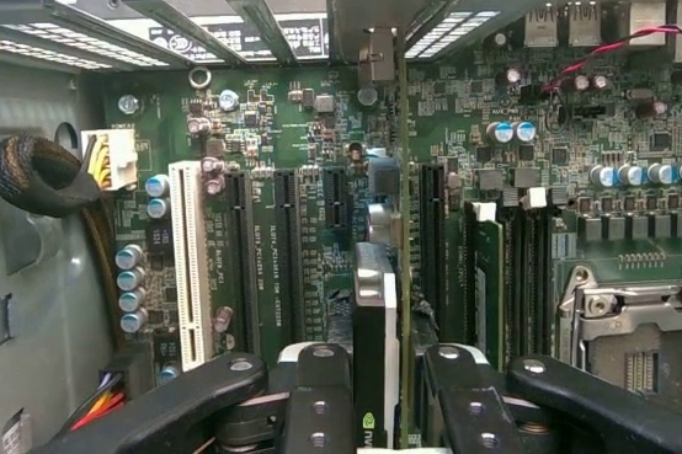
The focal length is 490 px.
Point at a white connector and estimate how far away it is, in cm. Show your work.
Pixel: (107, 160)
Opposite edges: (108, 129), (111, 190)
Size in the image = sqrt((111 - 108)^2 + (190 - 129)^2) = 61 px
Real size ≈ 2.3 cm
Depth = focal length * real size / size in the image = 490 * 2.3 / 61 = 18.5 cm
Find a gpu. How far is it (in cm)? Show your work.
Pixel: (376, 338)
Opposite edges: (353, 345), (399, 345)
Size in the image = 399 - 353 = 46 px
Real size ≈ 1.2 cm
Depth = focal length * real size / size in the image = 490 * 1.2 / 46 = 12.8 cm
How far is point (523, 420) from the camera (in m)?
0.09
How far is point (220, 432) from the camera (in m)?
0.09
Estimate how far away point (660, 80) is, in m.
0.21
